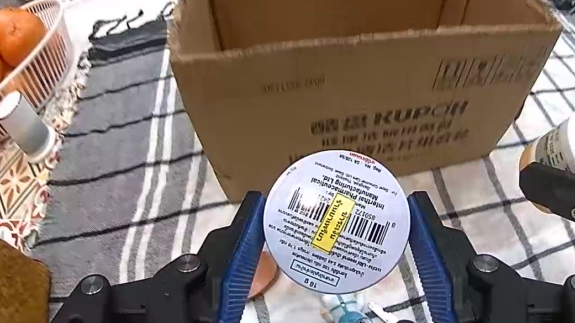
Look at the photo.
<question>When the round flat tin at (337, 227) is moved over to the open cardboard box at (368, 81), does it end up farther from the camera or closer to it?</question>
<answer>farther</answer>
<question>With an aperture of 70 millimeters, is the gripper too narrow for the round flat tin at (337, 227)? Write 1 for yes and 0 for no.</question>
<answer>0</answer>
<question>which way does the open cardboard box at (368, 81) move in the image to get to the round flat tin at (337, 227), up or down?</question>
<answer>down</answer>
